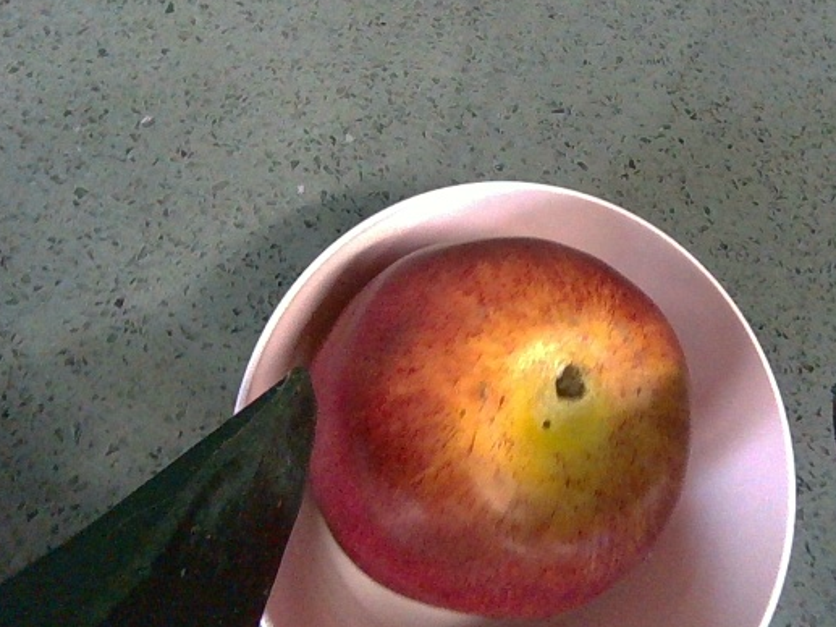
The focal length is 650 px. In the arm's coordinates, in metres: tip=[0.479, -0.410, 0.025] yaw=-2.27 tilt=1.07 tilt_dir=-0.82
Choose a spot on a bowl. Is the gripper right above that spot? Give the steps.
Bowl: pixel (710, 579)
Where the gripper would land: (559, 404)
Gap right in the picture ≈ 0.046 m
Gap up in the picture ≈ -0.022 m
Picture right, in the arm's axes = (cos(yaw), sin(yaw)) = (cos(-2.27), sin(-2.27)) = (-0.644, -0.765)
Picture up, in the arm's axes = (-sin(yaw), cos(yaw)) = (0.765, -0.644)
Move = gap right × picture right + gap up × picture up = 0.046 × (-0.644, -0.765) + (-0.022) × (0.765, -0.644) = (-0.046, -0.021) m
New position = tip + move = (0.479, -0.410) + (-0.046, -0.021) = (0.433, -0.431) m
Length of the move = √((-0.046)² + (-0.021)²) = 0.051 m
Lined up (within 0.02 m)? 0.051 ≥ 0.02, so no
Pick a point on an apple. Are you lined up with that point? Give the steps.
Apple: pixel (498, 462)
Where the gripper would land: (559, 404)
Gap right in the picture ≈ -0.009 m
Gap up in the picture ≈ -0.009 m
Picture right, in the arm's axes = (cos(yaw), sin(yaw)) = (cos(-2.27), sin(-2.27)) = (-0.644, -0.765)
Picture up, in the arm's axes = (-sin(yaw), cos(yaw)) = (0.765, -0.644)
Move = gap right × picture right + gap up × picture up = -0.009 × (-0.644, -0.765) + (-0.009) × (0.765, -0.644) = (-0.001, 0.013) m
New position = tip + move = (0.479, -0.410) + (-0.001, 0.013) = (0.478, -0.397) m
Length of the move = √((-0.001)² + 0.013²) = 0.013 m
Lined up (within 0.02 m)? 0.013 < 0.02, so yes
